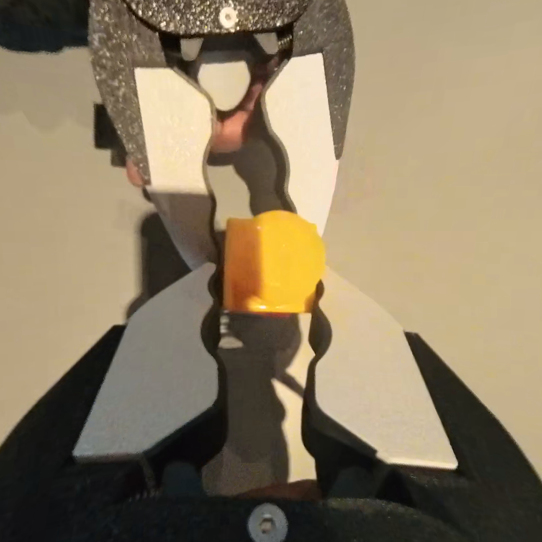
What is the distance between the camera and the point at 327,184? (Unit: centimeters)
Around 15.2 centimeters
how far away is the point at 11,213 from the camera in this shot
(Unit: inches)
Around 8.2 inches
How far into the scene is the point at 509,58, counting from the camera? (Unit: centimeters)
Around 27.9 centimeters
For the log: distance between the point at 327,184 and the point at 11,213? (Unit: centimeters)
Around 19.5 centimeters
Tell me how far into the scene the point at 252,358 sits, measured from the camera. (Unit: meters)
Around 0.218 meters
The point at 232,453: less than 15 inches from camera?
Yes
